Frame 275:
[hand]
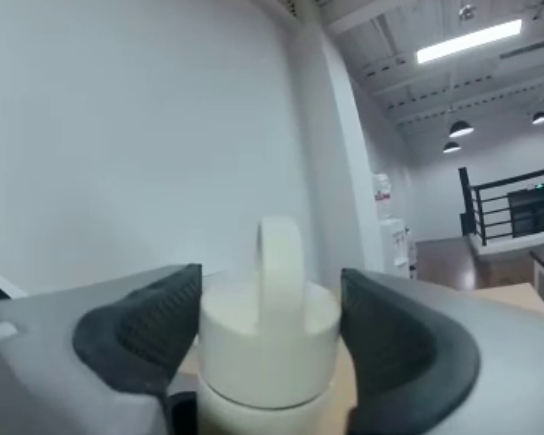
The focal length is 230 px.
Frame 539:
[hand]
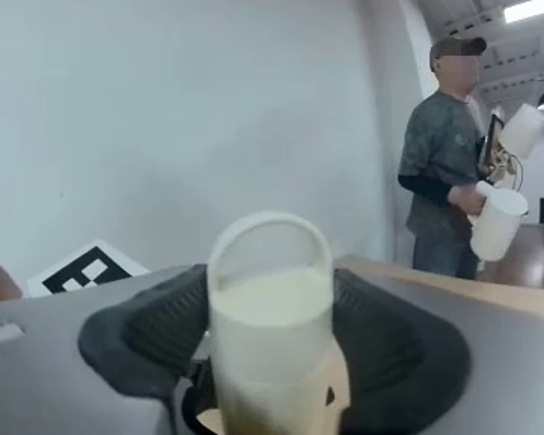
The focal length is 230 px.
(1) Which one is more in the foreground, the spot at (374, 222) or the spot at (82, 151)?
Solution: The spot at (82, 151)
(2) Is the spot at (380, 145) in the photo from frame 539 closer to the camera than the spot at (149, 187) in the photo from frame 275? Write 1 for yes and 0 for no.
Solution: 0
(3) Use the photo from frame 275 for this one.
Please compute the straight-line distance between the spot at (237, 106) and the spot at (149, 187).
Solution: 56.0 cm
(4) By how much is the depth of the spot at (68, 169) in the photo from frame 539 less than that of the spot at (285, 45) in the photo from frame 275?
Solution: 86.7 cm
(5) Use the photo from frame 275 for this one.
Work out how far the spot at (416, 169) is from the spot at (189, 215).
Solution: 552.1 cm
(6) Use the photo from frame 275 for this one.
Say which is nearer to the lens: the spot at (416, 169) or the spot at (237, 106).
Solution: The spot at (237, 106)
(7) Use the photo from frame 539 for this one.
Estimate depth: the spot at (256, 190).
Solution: 78.1 cm
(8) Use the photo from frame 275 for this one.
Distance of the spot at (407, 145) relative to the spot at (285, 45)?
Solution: 466.2 cm
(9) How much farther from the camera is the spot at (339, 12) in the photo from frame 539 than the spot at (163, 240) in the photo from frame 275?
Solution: 24.7 cm
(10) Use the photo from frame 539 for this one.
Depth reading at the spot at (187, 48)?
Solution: 56.9 cm
